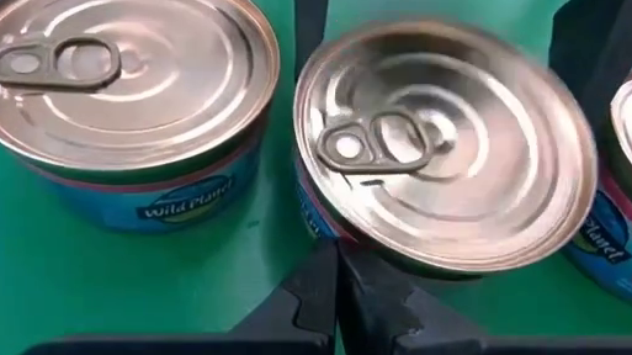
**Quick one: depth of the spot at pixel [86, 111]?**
Depth: 9.7 cm.

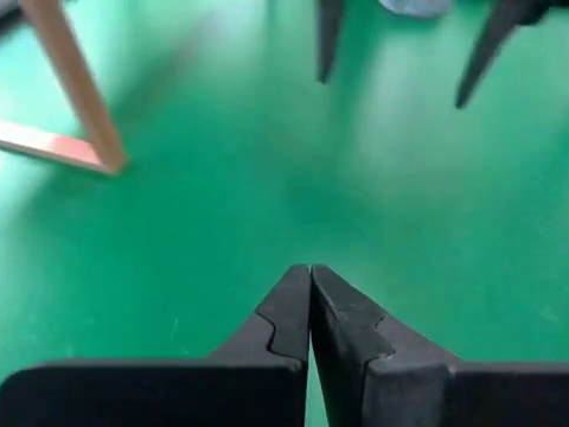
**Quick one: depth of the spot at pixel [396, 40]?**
Depth: 41.0 cm.

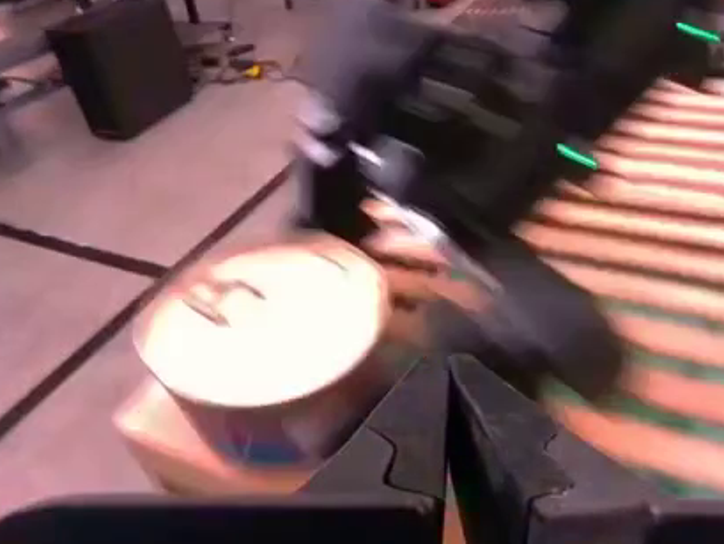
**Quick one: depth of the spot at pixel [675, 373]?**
Depth: 21.5 cm.

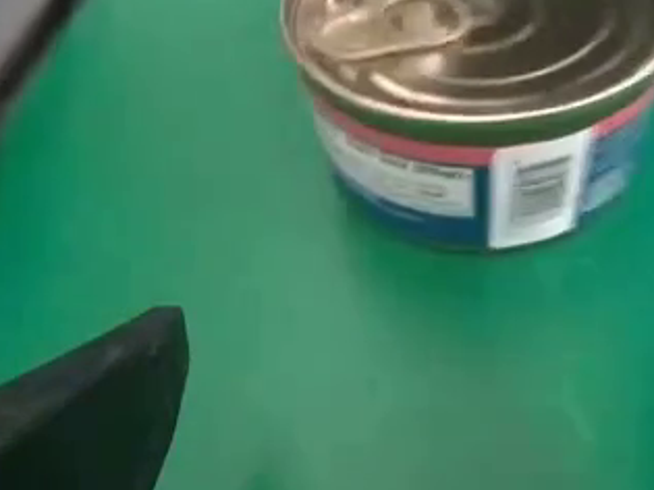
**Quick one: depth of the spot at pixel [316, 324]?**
Depth: 14.8 cm.

